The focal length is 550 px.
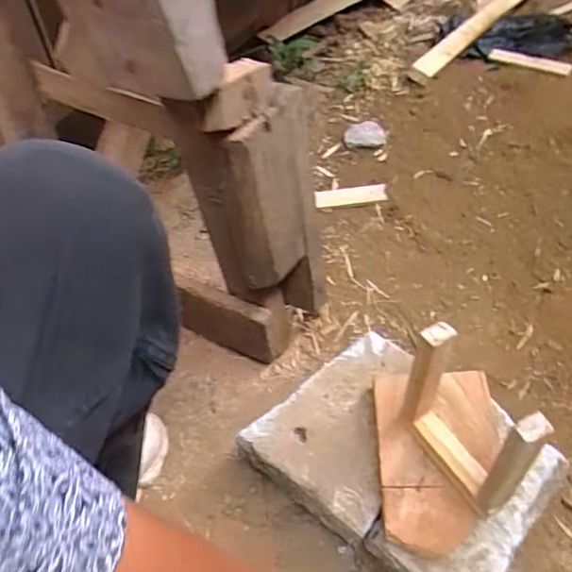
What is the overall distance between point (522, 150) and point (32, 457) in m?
1.016

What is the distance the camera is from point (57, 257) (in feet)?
1.150

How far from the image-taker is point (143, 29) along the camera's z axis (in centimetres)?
38.8

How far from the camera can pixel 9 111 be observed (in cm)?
66.0

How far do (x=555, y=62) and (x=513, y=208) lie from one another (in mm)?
420

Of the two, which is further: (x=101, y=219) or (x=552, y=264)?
(x=552, y=264)

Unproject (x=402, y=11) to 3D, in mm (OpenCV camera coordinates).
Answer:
(323, -761, 1516)

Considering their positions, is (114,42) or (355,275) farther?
(355,275)

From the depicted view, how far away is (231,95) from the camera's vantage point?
45.3cm

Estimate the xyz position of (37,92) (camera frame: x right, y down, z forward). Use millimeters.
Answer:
(-295, -229, 649)

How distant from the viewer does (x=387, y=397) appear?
608 millimetres

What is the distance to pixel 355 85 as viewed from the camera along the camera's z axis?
3.966 ft

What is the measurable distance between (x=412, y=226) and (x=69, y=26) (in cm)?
62.9

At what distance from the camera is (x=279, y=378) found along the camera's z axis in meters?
0.734

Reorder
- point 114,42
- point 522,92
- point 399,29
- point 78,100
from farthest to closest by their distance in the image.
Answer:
point 399,29 > point 522,92 > point 78,100 > point 114,42

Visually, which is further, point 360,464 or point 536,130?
point 536,130

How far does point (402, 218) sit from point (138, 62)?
1.994ft

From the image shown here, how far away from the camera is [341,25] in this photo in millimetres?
1572

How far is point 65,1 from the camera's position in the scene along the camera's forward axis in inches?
16.25

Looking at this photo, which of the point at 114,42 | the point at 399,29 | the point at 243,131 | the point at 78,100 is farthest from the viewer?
the point at 399,29

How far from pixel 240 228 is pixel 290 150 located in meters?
0.096

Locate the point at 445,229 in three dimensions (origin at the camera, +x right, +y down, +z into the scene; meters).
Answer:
(0.266, -0.093, 0.909)

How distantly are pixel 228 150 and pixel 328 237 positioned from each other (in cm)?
44.0
